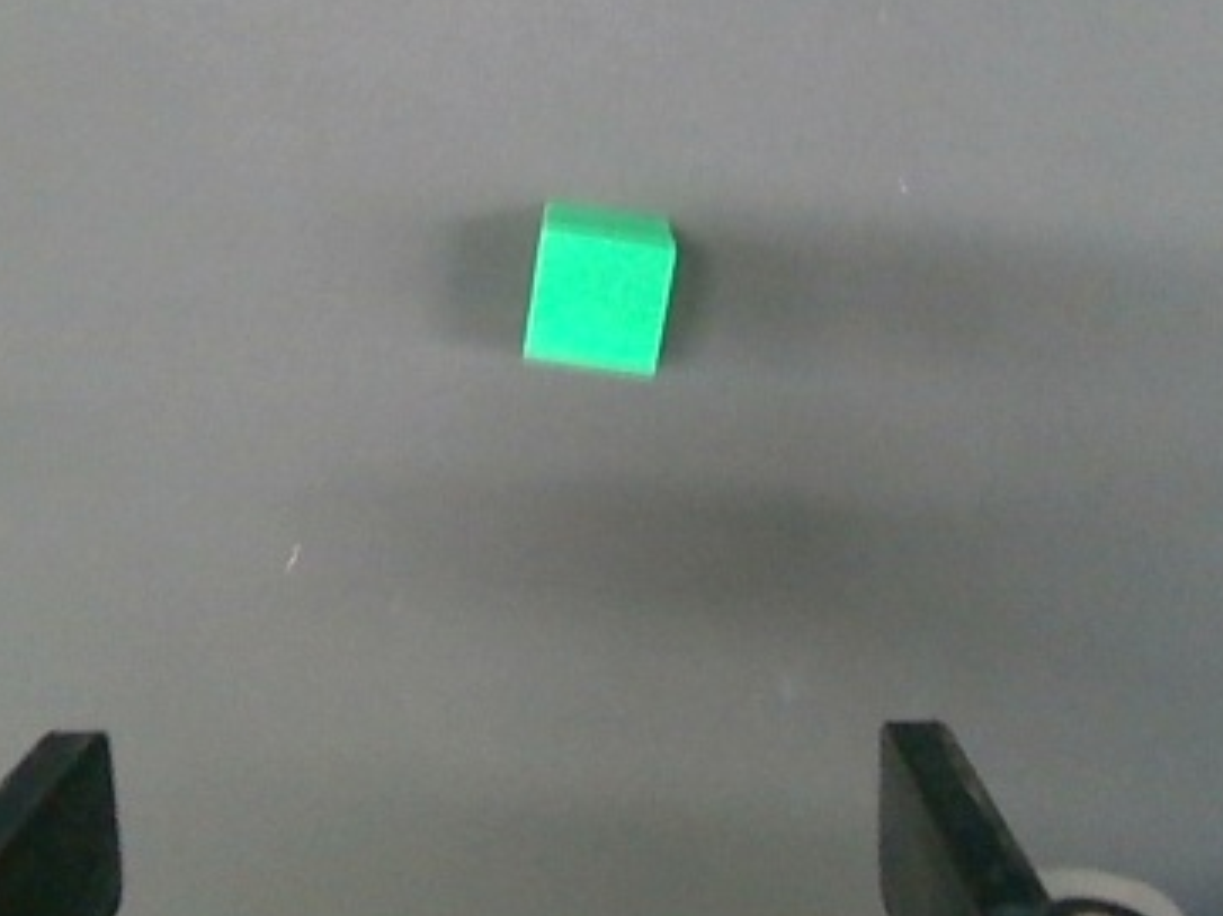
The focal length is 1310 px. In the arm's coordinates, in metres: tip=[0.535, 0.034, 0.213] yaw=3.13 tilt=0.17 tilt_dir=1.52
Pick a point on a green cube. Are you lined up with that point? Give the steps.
Green cube: pixel (603, 292)
Where the gripper would land: (553, 343)
Gap right in the image ≈ 0.014 m
Gap up in the image ≈ 0.021 m
Image right, in the arm's axes = (cos(yaw), sin(yaw)) = (cos(3.13), sin(3.13)) = (-1.000, 0.012)
Image up, in the arm's axes = (-sin(yaw), cos(yaw)) = (-0.012, -1.000)
Move = gap right · image right + gap up · image up = 0.014 · (-1.000, 0.012) + 0.021 · (-0.012, -1.000) = (-0.014, -0.021) m
Goal = tip + move = (0.535, 0.034) + (-0.014, -0.021) = (0.521, 0.013) m
Length of the move = √((-0.014)² + (-0.021)²) = 0.025 m
Lined up (within 0.02 m)? 0.025 ≥ 0.02, so no
